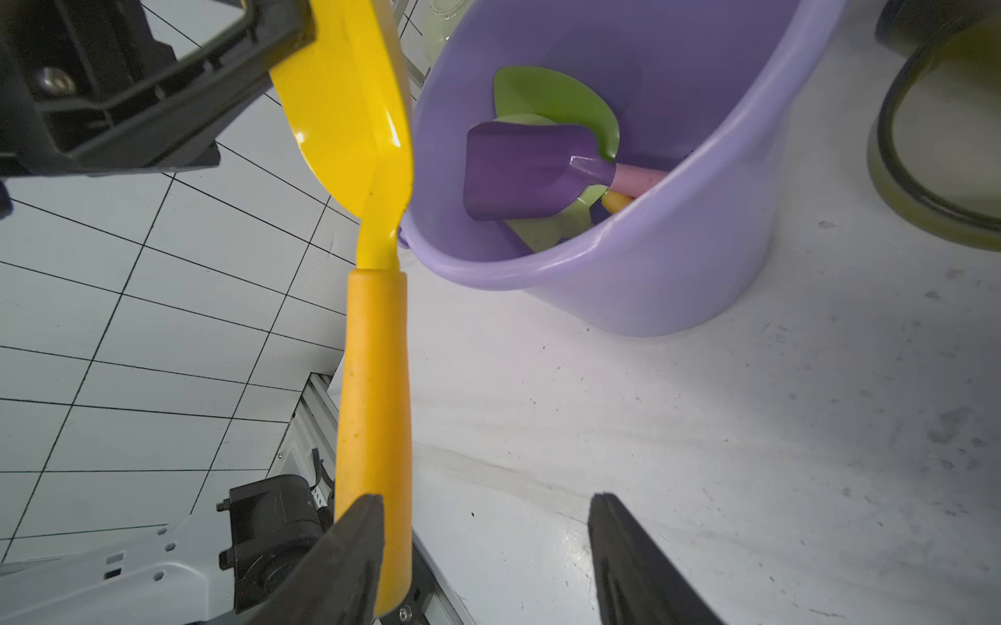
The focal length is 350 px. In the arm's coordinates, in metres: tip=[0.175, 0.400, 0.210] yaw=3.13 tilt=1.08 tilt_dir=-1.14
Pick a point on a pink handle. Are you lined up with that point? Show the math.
Pink handle: at (637, 180)
Where the gripper would land if it went straight down: (672, 506)
Gap right in the picture ≈ 0.037 m (measured parallel to the ground, though from here the point appears left of the landing spot)
Gap up in the picture ≈ 0.183 m
Picture right, in the arm's axes = (cos(yaw), sin(yaw)) = (cos(3.13), sin(3.13)) = (-1.000, 0.012)
Picture up, in the arm's axes = (-sin(yaw), cos(yaw)) = (-0.012, -1.000)
Move = gap right × picture right + gap up × picture up = 0.037 × (-1.000, 0.012) + 0.183 × (-0.012, -1.000) = (-0.039, -0.183) m
New position = tip + move = (0.175, 0.400) + (-0.039, -0.183) = (0.136, 0.217) m
Distance to move = √((-0.039)² + (-0.183)²) = 0.187 m
Lined up (within 0.02 m)? 0.187 ≥ 0.02, so no
